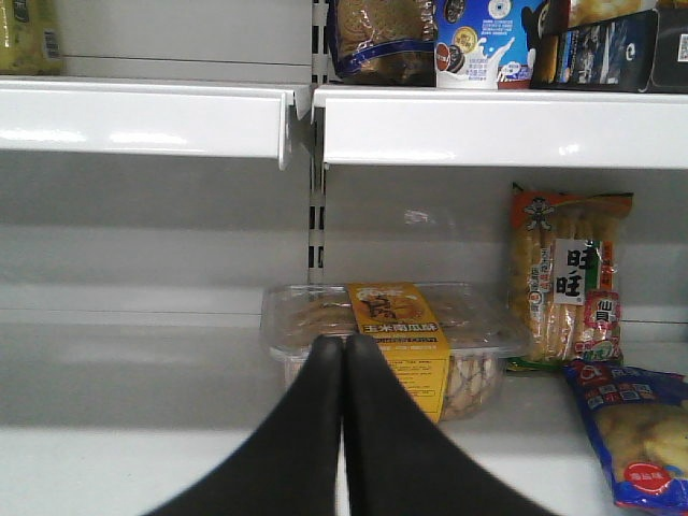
Where in the image can you see a blue packet? Return JSON.
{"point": [634, 430]}
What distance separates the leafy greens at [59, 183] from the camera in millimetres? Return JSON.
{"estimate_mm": null}
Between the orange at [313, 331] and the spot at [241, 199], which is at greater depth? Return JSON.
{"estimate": null}
